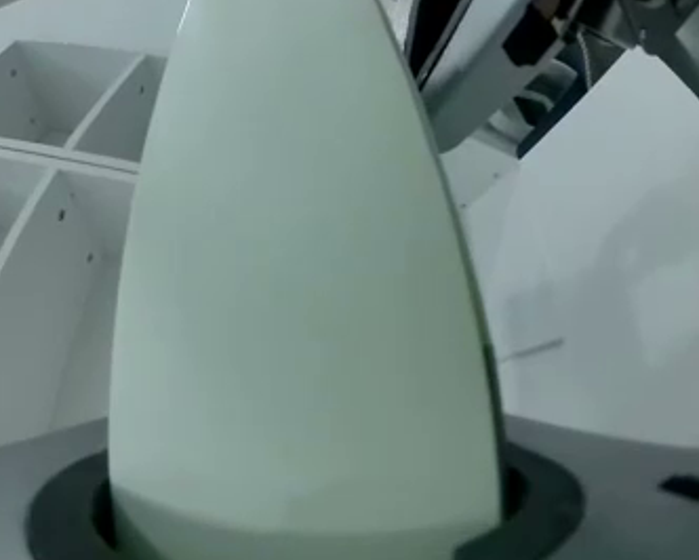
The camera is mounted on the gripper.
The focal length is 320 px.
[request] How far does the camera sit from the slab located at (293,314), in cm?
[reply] 5.4cm.
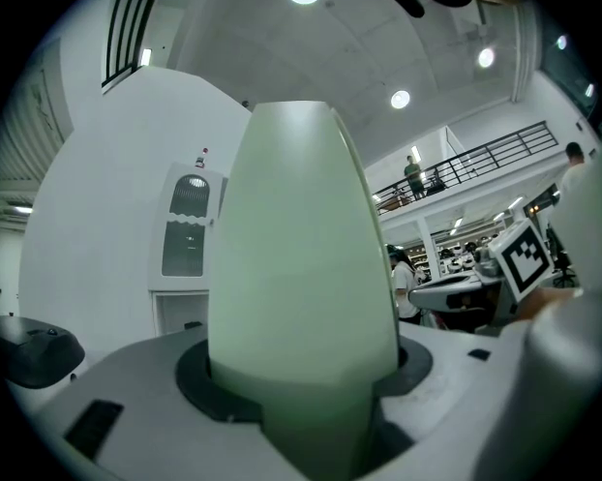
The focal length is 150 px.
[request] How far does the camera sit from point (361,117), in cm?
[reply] 302.6cm.
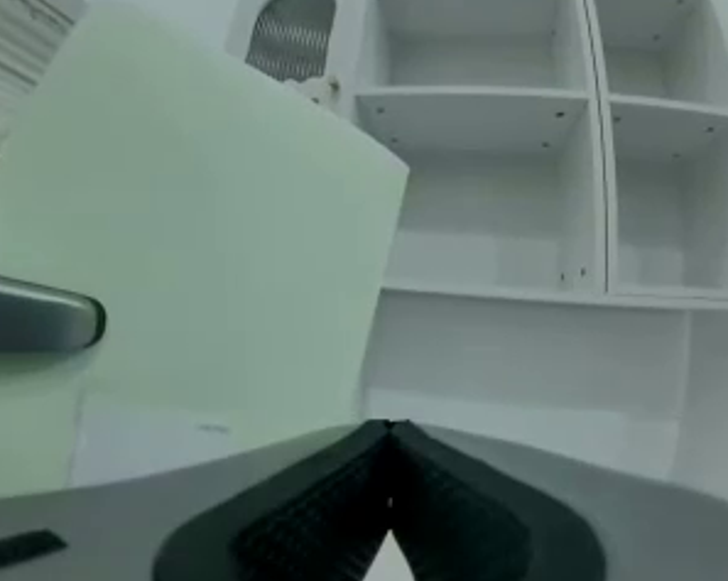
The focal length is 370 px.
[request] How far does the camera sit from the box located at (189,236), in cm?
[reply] 17.9cm.
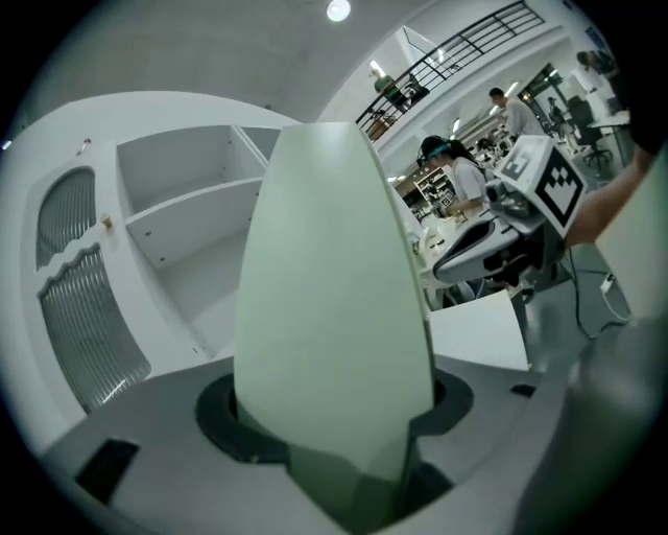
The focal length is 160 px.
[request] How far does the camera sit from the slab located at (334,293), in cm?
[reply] 6.7cm.
